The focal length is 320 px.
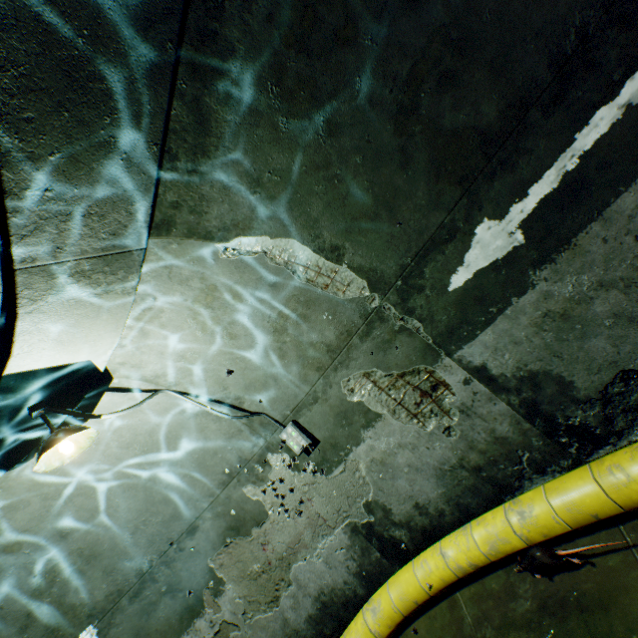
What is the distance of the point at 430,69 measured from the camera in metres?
2.34

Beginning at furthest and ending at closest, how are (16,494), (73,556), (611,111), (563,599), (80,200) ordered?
1. (73,556)
2. (16,494)
3. (563,599)
4. (611,111)
5. (80,200)

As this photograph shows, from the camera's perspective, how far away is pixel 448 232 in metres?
2.96

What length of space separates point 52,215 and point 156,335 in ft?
5.87

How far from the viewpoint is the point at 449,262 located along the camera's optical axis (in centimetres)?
308

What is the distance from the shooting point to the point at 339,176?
2.81 m

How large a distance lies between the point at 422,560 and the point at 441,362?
97.5 inches

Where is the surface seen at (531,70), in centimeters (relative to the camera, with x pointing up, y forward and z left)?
(177, 227, -151)

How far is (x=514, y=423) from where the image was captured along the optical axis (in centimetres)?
332

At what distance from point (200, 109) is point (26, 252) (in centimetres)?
139

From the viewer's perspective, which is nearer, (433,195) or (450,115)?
(450,115)

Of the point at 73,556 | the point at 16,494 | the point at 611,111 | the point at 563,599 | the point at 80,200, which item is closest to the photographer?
the point at 80,200

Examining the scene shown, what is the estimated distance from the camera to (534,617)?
2.98 metres

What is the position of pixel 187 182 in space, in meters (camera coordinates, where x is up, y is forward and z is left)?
(1.04, 2.44, 1.00)

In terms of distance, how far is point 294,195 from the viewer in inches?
113

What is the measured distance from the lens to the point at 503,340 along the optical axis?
10.2 ft

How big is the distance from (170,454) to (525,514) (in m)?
4.28

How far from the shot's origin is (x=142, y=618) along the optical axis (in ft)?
13.5

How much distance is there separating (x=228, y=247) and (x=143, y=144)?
1.20 meters

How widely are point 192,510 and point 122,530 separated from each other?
88cm

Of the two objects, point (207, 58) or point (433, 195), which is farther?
point (433, 195)

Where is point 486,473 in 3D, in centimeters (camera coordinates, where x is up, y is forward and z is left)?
(-176, 364, -192)

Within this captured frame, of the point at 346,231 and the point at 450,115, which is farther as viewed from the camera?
the point at 346,231
